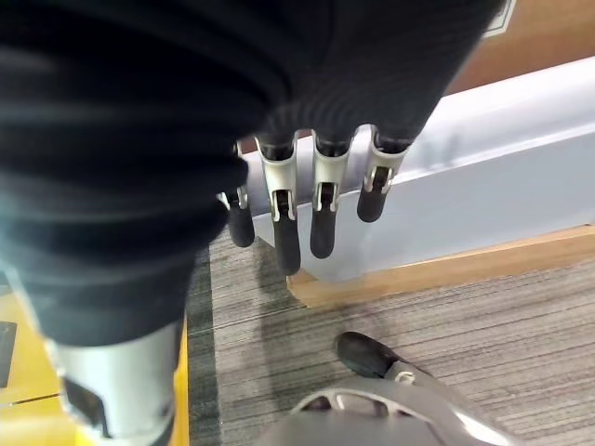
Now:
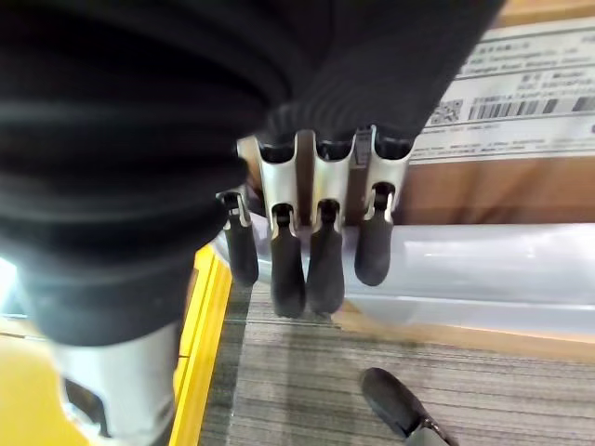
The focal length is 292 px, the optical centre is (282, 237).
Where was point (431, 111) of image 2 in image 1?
on the gripper
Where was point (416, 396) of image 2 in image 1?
[385, 345]
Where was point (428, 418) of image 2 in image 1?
[399, 359]
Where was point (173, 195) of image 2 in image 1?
on the gripper
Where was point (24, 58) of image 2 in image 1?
on the gripper
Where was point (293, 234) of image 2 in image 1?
moved
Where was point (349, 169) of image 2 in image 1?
hidden
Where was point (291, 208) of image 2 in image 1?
moved
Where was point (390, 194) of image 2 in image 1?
moved
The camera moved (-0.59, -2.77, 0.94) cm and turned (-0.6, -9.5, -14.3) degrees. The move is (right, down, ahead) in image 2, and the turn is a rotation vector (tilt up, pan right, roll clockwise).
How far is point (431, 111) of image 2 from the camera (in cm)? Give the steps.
Match in image 1: it moves with the camera, so can't triangulate
Depth ≈ 8.8 cm
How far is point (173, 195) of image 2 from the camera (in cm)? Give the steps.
Match in image 1: it moves with the camera, so can't triangulate
Depth ≈ 6.5 cm
